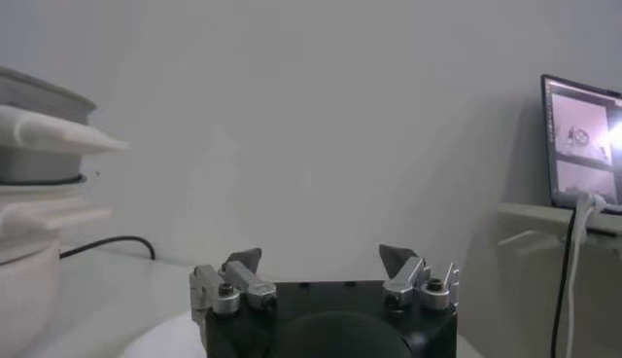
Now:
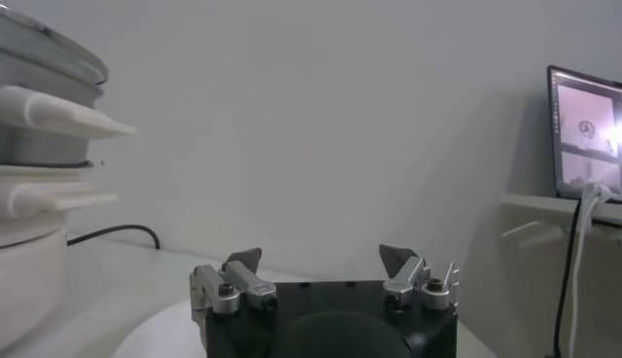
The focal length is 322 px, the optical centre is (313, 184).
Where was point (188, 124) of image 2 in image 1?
[183, 134]
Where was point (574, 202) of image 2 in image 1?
[569, 212]
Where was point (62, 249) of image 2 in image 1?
[54, 265]
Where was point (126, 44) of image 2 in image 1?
[122, 54]
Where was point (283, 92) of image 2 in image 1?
[279, 102]
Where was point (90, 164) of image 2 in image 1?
[84, 179]
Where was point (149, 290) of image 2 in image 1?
[143, 303]
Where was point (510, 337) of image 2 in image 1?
[508, 345]
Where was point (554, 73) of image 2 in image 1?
[548, 82]
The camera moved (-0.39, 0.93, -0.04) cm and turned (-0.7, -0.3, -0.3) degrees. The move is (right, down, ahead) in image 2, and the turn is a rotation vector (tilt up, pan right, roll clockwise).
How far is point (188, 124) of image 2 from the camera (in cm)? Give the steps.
Same point in image 1: (183, 134)
Lens distortion: small
Corrected for the turn = (183, 134) rotated by (0.7, 0.3, 0.3) degrees = (185, 129)
Disparity in y = 129 − 124 = 5 px, too small to triangulate
Depth by eye ≈ 55.2 cm
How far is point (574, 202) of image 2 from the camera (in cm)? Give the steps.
Same point in image 1: (569, 212)
Lens distortion: small
Corrected for the turn = (569, 212) rotated by (0.7, 0.3, 0.3) degrees = (571, 209)
Disparity in y = 209 − 202 = 7 px, too small to triangulate
Depth by eye ≈ 43.7 cm
